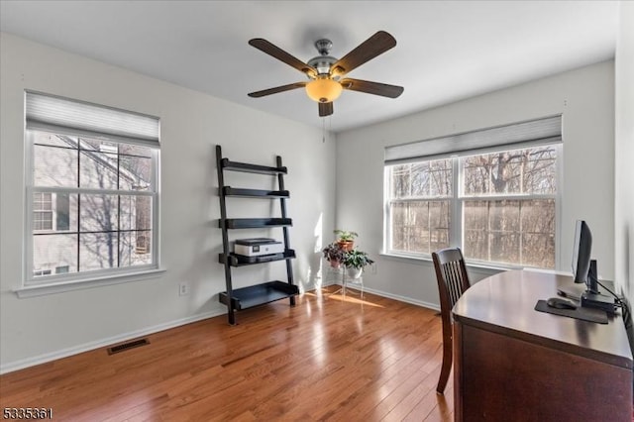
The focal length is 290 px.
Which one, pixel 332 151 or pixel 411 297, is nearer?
pixel 411 297

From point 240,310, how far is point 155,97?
223 cm

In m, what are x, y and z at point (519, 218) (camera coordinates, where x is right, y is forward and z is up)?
(2.02, 2.88, -0.07)

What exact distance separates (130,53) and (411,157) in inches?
120

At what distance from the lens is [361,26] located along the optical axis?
1922 millimetres

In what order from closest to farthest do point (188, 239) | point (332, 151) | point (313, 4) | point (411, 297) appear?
point (313, 4) < point (188, 239) < point (411, 297) < point (332, 151)

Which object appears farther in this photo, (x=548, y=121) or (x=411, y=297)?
(x=411, y=297)

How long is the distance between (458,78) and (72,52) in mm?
3258

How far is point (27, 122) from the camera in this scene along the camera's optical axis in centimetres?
215

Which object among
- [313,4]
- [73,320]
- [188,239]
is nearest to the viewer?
[313,4]

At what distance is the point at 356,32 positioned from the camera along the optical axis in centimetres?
198

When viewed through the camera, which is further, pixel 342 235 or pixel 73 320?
pixel 342 235

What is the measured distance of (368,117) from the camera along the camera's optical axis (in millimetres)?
3734

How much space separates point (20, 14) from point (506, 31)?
126 inches

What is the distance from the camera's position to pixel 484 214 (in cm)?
311

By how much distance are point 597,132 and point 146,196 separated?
4.01m

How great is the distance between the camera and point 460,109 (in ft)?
10.4

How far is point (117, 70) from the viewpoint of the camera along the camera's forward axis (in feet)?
8.25

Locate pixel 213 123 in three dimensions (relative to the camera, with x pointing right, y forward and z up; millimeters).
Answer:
(-1125, 3139, 953)

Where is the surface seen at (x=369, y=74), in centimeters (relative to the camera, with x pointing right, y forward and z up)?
(46, 257, 121)

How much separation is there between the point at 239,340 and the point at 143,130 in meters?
2.12

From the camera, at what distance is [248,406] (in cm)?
171

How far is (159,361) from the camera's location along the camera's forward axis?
7.28 ft
